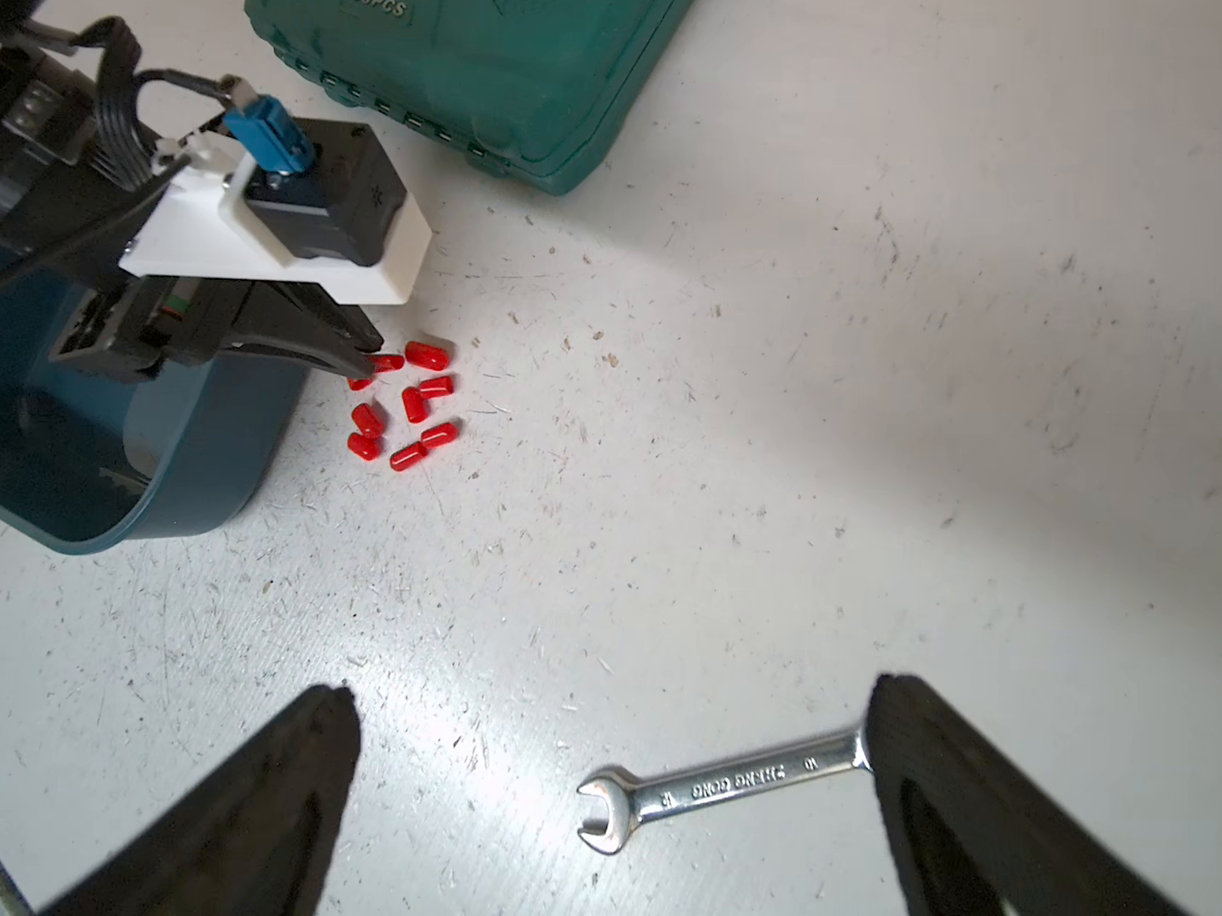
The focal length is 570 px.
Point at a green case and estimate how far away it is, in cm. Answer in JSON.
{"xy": [476, 26], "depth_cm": 28.7}
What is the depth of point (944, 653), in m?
0.222
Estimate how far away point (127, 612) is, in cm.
32.9
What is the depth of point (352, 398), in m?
0.320
